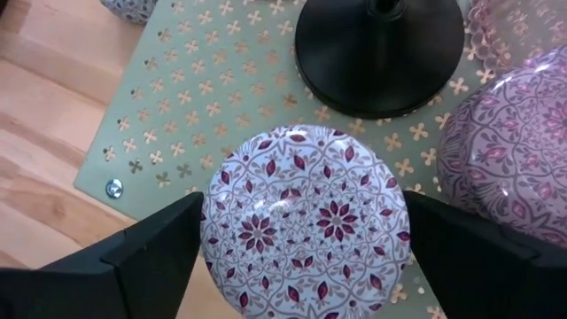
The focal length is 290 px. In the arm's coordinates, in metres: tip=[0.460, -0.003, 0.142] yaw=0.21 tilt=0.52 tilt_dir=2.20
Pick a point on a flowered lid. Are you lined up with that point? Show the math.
Flowered lid: pixel (305, 221)
Going straight down, the gripper lands at: (309, 207)
Offset right in the image ≈ 0.003 m
Offset up in the image ≈ -0.003 m
Image right, in the arm's axes = (cos(yaw), sin(yaw)) = (cos(0.21), sin(0.21)) = (0.978, 0.208)
Image up, in the arm's axes = (-sin(yaw), cos(yaw)) = (-0.208, 0.978)
Move = offset right · image right + offset up · image up = 0.003 · (0.978, 0.208) + (-0.003) · (-0.208, 0.978) = (0.004, -0.002) m
Goal = tip + move = (0.460, -0.003) + (0.004, -0.002) = (0.464, -0.005) m
Length of the move = √(0.004² + (-0.002)²) = 0.004 m
Lined up (within 0.02 m)? 0.004 < 0.02, so yes
